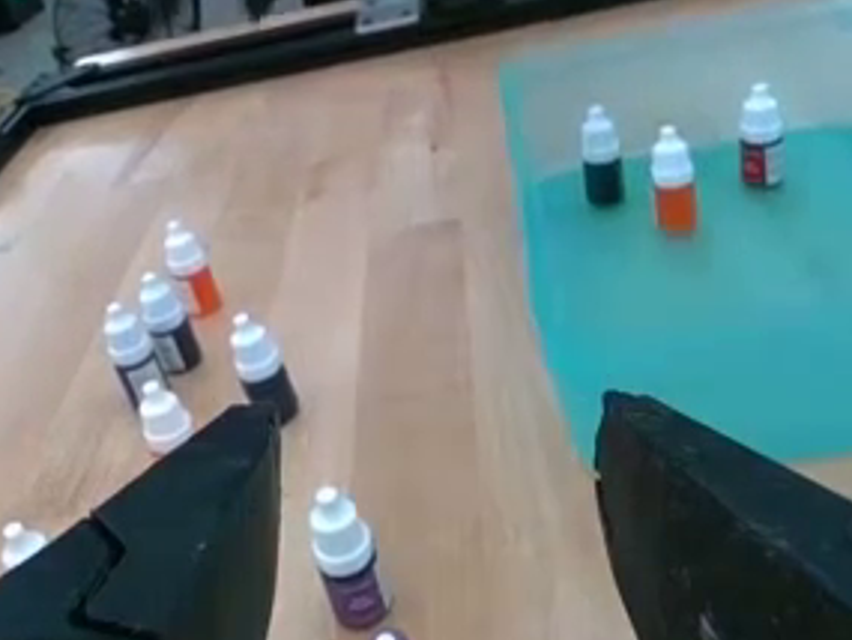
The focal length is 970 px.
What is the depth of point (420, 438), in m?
0.366
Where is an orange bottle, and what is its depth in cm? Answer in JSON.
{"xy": [674, 177], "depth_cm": 42.5}
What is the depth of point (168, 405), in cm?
35.7
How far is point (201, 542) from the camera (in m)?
0.071
